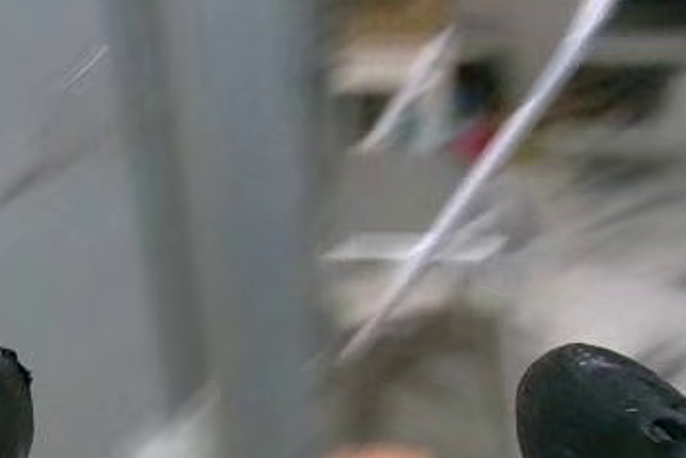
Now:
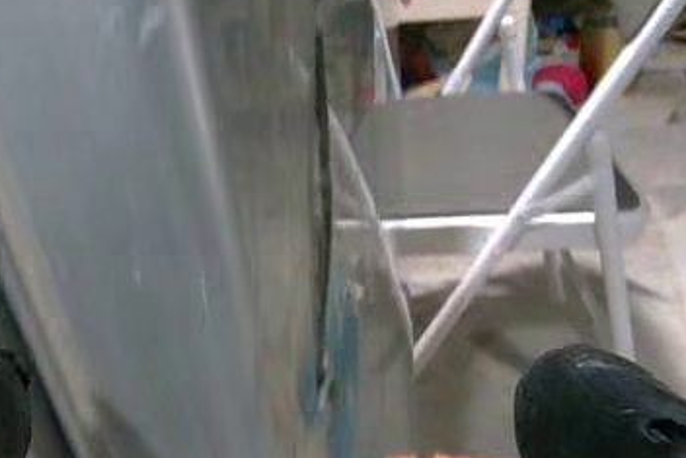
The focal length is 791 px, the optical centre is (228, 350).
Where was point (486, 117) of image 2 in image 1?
[409, 175]
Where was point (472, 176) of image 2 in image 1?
[390, 217]
